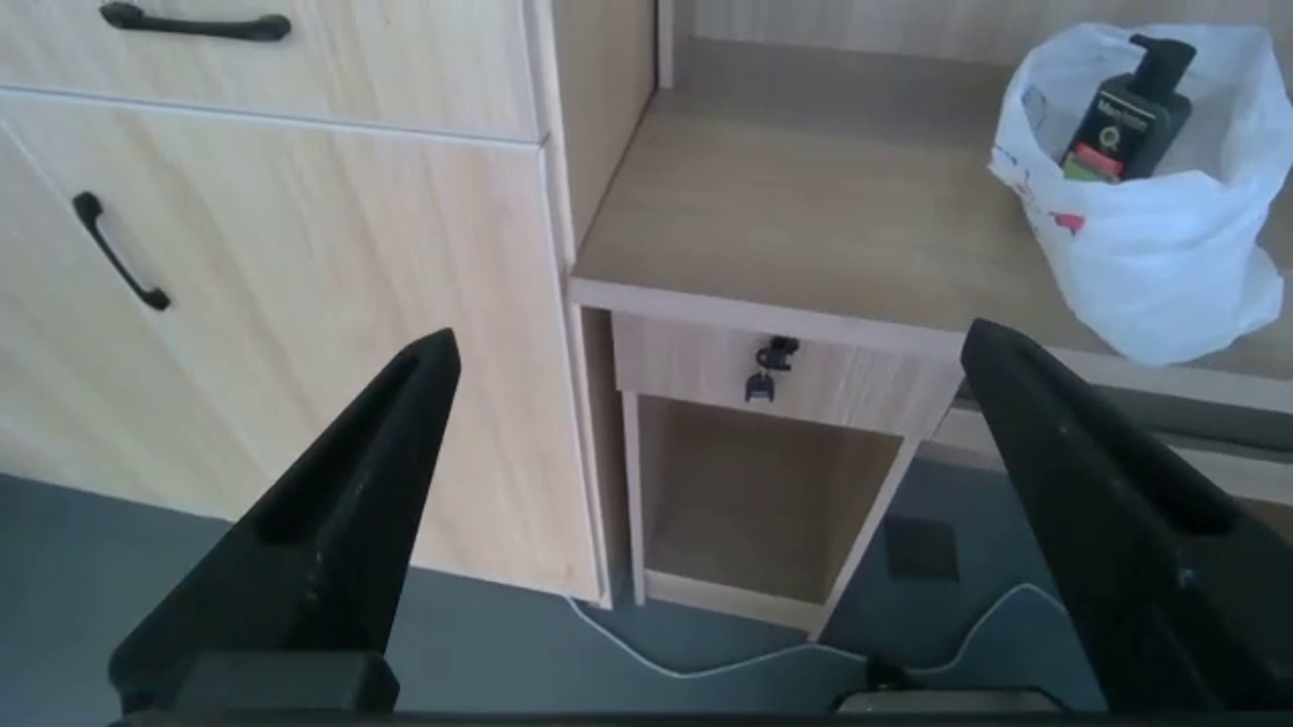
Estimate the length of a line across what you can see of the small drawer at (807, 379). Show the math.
Actual span ≈ 28.7 cm
Opposite edges: (616, 348), (950, 403)
Span in the image = √((950 - 616)² + (403 - 348)²) = 338 px
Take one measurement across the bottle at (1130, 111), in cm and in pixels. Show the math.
Actual span ≈ 6.4 cm
Opposite edges: (1097, 94), (1174, 135)
Span in the image = √((1174 - 1097)² + (135 - 94)²) = 87 px
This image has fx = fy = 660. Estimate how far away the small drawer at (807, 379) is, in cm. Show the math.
Distance = focal length × actual span / span in the image = 660 × 28.7 / 338 = 56.0 cm
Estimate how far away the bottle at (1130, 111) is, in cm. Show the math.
Distance = focal length × actual span / span in the image = 660 × 6.4 / 87 = 48.6 cm
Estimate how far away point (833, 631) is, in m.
1.019
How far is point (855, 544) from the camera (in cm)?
77.1
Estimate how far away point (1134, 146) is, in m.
0.518
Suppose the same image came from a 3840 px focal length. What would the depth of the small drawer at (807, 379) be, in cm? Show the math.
Distance = focal length × actual span / span in the image = 3840 × 28.7 / 338 = 326.1 cm
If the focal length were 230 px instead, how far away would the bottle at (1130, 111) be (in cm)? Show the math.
Distance = focal length × actual span / span in the image = 230 × 6.4 / 87 = 16.9 cm
